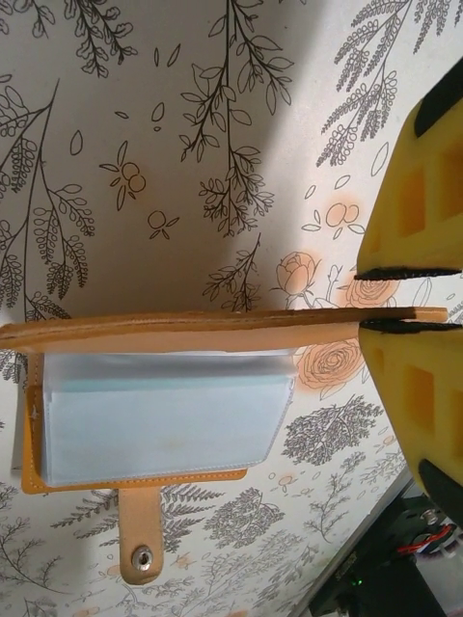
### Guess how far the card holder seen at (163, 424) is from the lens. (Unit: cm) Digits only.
14.9

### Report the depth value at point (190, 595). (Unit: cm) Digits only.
29.2

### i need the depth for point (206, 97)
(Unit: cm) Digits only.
10.4

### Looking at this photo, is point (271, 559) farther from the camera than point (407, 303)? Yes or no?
yes

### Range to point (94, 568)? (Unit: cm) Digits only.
22.8

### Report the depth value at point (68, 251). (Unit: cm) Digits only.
11.6

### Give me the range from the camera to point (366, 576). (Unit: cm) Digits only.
33.4

